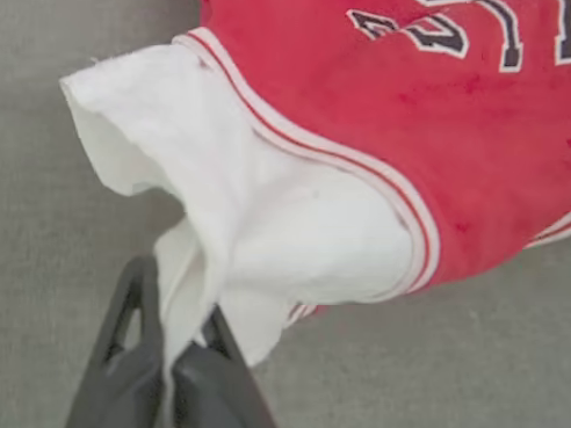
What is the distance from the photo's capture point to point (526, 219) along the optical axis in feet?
0.72

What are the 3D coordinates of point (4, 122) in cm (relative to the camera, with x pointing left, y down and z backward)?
(12.4, -4.1, -23.5)

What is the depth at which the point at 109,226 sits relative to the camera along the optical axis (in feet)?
0.75

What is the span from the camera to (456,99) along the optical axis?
0.24 metres

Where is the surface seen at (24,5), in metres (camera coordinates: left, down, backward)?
(0.130, -0.106, -0.264)

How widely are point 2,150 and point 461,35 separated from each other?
201mm

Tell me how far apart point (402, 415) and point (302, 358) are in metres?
0.04

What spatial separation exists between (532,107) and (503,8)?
4.7 cm

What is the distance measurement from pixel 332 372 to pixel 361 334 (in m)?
0.02

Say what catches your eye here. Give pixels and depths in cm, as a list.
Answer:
- garment [471, 98]: 24.4 cm

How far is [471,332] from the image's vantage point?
9.82 inches

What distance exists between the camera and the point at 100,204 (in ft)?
0.76

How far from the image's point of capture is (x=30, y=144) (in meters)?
0.23

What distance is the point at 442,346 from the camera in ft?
0.80

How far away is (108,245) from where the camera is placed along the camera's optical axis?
0.22 m
